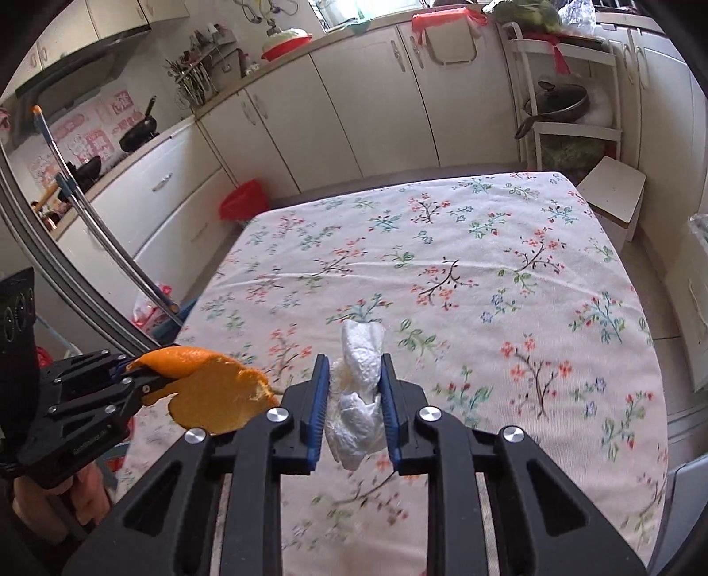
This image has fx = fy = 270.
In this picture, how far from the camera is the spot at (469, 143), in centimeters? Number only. 92.5
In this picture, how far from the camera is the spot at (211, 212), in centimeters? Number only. 126.1
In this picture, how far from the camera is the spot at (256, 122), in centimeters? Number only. 106.5
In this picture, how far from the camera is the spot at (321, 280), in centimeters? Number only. 27.8
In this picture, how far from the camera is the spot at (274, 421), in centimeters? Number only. 7.1
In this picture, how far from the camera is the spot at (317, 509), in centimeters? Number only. 13.5
